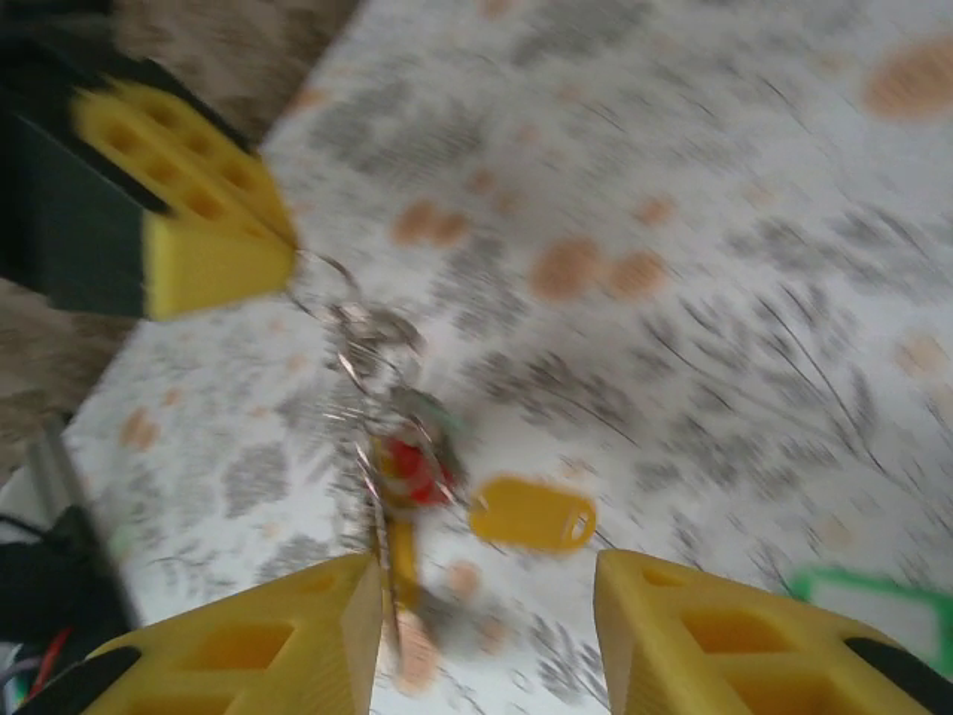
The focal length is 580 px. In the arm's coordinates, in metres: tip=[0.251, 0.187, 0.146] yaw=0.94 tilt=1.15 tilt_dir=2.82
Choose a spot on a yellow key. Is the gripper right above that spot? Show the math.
Yellow key: at (514, 513)
Where the gripper would land: (719, 667)
Gap right in the picture: about -0.072 m
Gap up in the picture: about 0.066 m
Picture right, in the arm's axes = (cos(yaw), sin(yaw)) = (cos(0.94), sin(0.94)) = (0.590, 0.808)
Picture up, in the arm's axes = (-sin(yaw), cos(yaw)) = (-0.808, 0.590)
Move = gap right * picture right + gap up * picture up = -0.072 * (0.590, 0.808) + 0.066 * (-0.808, 0.590) = (-0.096, -0.019) m
New position = tip + move = (0.251, 0.187) + (-0.096, -0.019) = (0.155, 0.168) m
Distance to move = sqrt((-0.096)^2 + (-0.019)^2) = 0.098 m
Lined up (within 0.02 m)? 0.098 >= 0.02, so no
